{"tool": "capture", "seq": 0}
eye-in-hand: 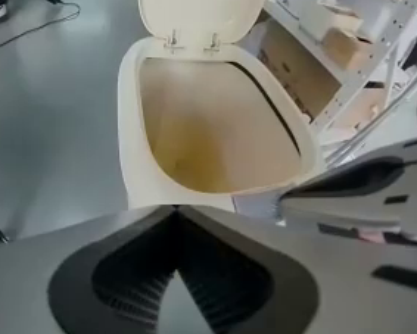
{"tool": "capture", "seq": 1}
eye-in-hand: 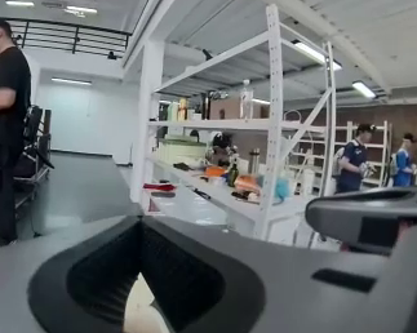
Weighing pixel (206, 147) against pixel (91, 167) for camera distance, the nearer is pixel (206, 147).
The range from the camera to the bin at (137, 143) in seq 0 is 189 mm.
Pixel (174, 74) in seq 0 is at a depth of 326 mm.
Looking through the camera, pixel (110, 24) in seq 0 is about 897 mm away.
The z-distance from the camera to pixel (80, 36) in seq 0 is 789 mm.
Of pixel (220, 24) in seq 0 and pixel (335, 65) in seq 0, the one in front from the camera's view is pixel (220, 24) in seq 0.
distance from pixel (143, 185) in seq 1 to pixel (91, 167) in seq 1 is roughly 2295 mm
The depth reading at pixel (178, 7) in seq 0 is 245 mm.
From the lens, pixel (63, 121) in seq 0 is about 591 mm away.
